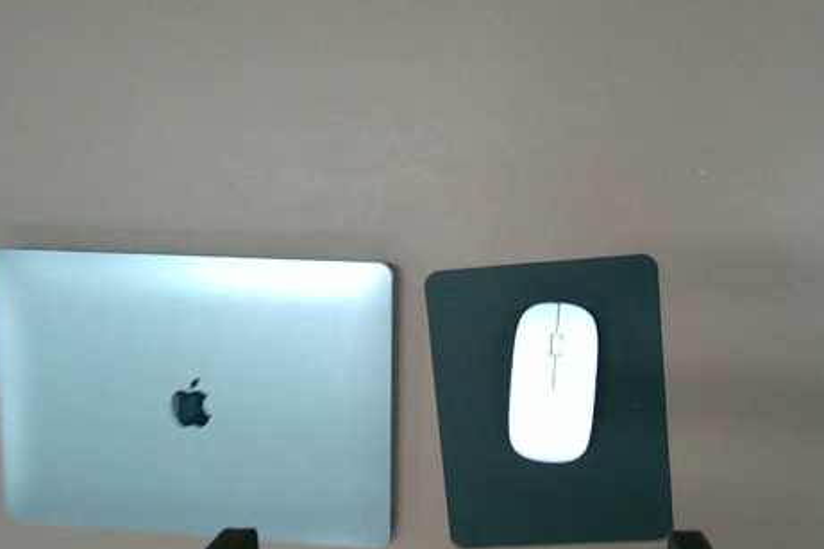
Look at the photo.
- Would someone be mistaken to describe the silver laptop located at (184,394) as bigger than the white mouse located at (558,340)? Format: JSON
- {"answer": "no"}
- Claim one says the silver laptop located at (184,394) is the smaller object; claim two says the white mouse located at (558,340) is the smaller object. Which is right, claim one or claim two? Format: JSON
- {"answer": "claim two"}
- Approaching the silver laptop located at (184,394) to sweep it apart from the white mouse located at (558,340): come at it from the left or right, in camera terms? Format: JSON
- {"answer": "right"}
